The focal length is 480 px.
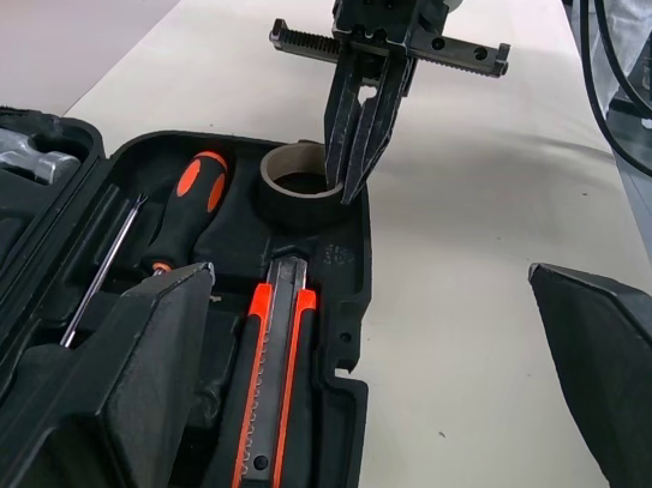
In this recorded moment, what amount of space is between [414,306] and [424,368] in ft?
0.113

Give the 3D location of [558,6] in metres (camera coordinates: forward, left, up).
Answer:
(0.539, -0.266, 0.272)

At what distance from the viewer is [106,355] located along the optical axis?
2.55 inches

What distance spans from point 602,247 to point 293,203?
0.603 feet

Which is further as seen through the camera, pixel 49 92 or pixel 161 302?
pixel 49 92

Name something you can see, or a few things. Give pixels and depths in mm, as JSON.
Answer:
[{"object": "black-and-orange-handled screwdriver", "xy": [185, 200], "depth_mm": 247}, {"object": "orange-and-black utility knife", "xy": [276, 386], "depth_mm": 189}]

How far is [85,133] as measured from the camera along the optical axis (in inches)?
10.82

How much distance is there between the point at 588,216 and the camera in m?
0.293

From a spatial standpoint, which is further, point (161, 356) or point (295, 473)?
point (295, 473)

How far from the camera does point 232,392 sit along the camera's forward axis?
18.6 cm

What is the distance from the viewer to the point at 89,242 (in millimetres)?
225

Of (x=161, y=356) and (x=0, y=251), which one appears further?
(x=0, y=251)

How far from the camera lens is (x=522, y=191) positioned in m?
0.305

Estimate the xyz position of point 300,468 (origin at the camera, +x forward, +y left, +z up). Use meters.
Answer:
(0.167, 0.009, -0.081)

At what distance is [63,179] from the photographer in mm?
248

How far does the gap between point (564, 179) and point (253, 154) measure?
0.207 metres

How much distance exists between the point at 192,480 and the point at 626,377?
15.2cm

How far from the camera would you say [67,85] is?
1.202 feet
